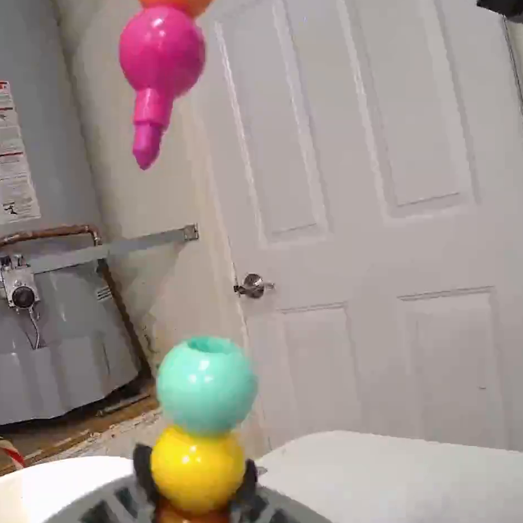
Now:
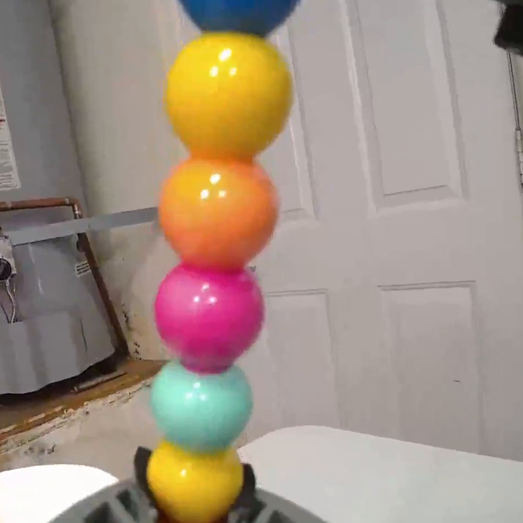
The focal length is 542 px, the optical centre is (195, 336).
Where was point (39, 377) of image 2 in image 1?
[64, 402]
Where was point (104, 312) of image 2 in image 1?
[126, 335]
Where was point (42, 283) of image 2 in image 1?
[64, 309]
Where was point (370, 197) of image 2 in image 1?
[384, 209]
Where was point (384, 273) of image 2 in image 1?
[402, 284]
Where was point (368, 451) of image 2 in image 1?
[391, 452]
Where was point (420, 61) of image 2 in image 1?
[425, 73]
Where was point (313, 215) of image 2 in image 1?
[329, 229]
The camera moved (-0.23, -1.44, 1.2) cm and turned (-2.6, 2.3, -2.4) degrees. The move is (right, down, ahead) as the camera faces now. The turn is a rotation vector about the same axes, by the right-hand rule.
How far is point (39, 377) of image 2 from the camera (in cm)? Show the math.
Match in image 1: (64, 402)
Lens distortion: small
With the camera's turn undone = (64, 402) rotated by (2.6, -2.3, 2.4) degrees = (39, 372)
Disparity in y = 372 - 377 = -5 px, too small to triangulate
Depth by eye ≈ 138.5 cm
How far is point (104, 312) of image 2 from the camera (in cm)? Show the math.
Match in image 1: (126, 335)
Lens distortion: small
With the camera's turn undone = (126, 335) rotated by (2.6, -2.3, 2.4) degrees = (104, 307)
Disparity in y = 307 - 312 = -5 px, too small to triangulate
Depth by eye ≈ 166.9 cm
